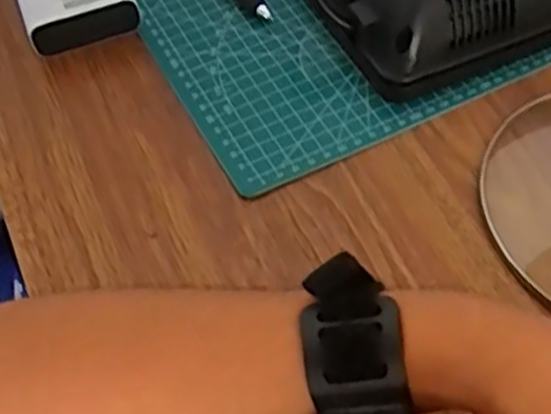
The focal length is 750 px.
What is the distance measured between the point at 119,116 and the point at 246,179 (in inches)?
3.82

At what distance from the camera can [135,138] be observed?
0.431m

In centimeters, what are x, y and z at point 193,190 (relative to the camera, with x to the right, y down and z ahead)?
(-4.3, -0.9, 40.0)

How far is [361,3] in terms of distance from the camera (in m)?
0.438

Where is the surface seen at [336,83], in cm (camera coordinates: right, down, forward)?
(3.6, -7.3, 44.3)

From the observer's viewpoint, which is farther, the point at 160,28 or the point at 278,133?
the point at 160,28

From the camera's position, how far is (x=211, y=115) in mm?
433

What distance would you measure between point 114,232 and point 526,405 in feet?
0.758

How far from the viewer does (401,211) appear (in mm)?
396

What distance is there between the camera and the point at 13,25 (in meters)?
0.457

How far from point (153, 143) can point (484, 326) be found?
23.3 centimetres

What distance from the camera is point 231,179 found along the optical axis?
0.401m

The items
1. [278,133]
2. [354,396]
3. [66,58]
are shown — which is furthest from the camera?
[66,58]

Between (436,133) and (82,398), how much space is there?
249 mm

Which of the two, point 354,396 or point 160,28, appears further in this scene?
point 160,28

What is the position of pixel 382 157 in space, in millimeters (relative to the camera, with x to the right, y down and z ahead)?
(60, -28, 418)

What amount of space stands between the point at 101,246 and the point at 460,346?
20.6cm

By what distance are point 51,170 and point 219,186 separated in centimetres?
9.3

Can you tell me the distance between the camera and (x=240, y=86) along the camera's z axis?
0.445m

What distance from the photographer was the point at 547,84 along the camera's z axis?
44.5 cm

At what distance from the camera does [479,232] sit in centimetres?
39.0

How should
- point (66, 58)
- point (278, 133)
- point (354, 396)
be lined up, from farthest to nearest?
point (66, 58) → point (278, 133) → point (354, 396)
